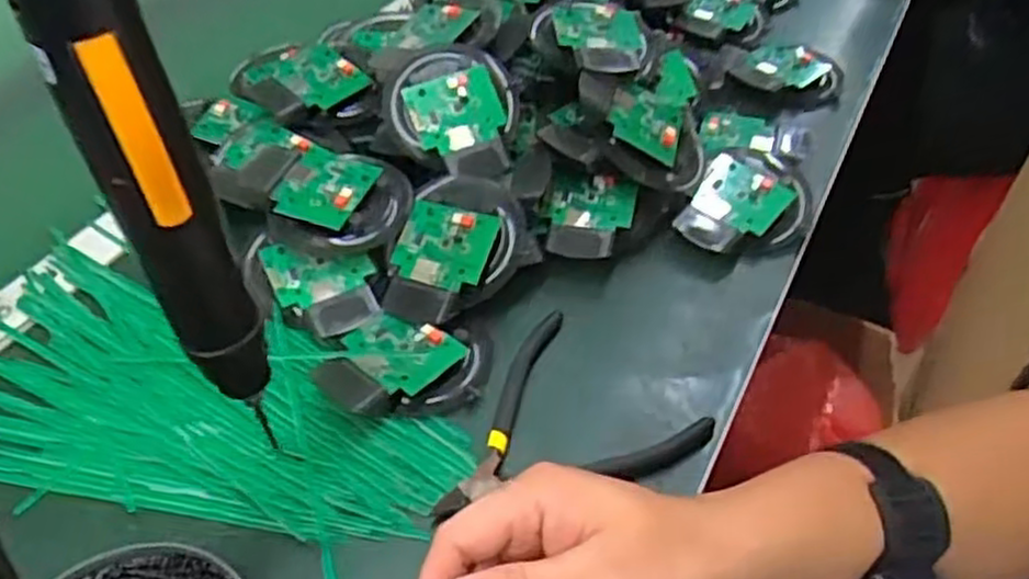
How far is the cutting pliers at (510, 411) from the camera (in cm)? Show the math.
Opposite edges: (562, 320), (432, 508)
True span parallel to the image plane ≈ 11.9 cm
Apparent span = √((562 - 432)² + (508 - 320)²) = 229 px
Focal length ≈ 810 px
Depth = focal length × true span / apparent span = 810 × 11.9 / 229 = 42.1 cm
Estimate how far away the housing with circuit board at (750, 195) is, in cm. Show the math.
Opposite edges: (757, 155), (700, 248)
True span parallel to the image plane ≈ 7.4 cm
Apparent span = √((757 - 700)² + (248 - 155)²) = 109 px
Depth = focal length × true span / apparent span = 810 × 7.4 / 109 = 55.0 cm
